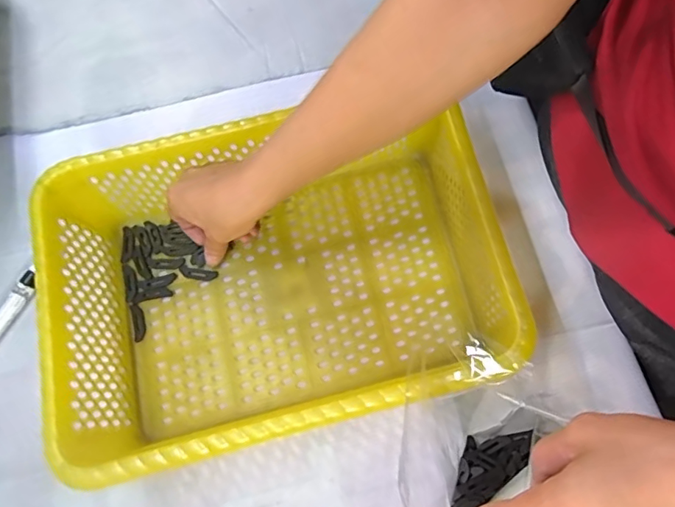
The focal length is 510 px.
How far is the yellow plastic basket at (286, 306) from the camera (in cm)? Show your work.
Edge pixels: (38, 351), (500, 223)
Physical span ≈ 39.9 cm
Span in pixels = √((500 - 38)² + (351 - 223)²) = 479 px
Depth = focal length · physical span / span in pixels = 510 · 39.9 / 479 = 42.5 cm
